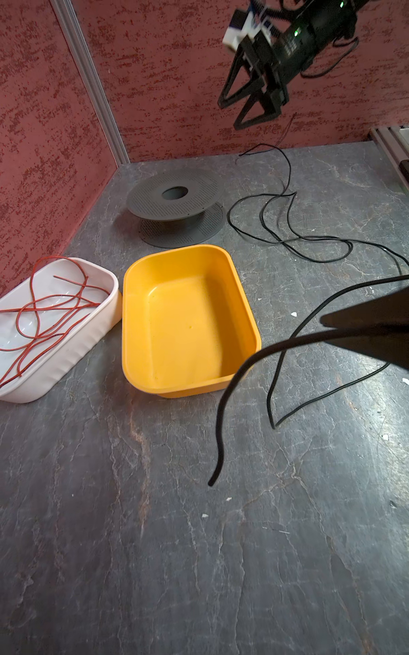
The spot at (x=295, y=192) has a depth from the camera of 54.4 centimeters.
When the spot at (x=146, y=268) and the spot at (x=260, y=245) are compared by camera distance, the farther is the spot at (x=260, y=245).
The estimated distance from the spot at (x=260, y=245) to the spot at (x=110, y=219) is 36.8 centimeters.
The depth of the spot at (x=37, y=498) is 27.9 centimeters.
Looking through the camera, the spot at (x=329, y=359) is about 32.4 centimeters away.
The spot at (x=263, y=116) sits 46.9 centimeters from the camera.
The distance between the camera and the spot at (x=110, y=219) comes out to 58.9 centimeters.
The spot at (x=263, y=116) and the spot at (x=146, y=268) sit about 39.6 centimeters from each other.
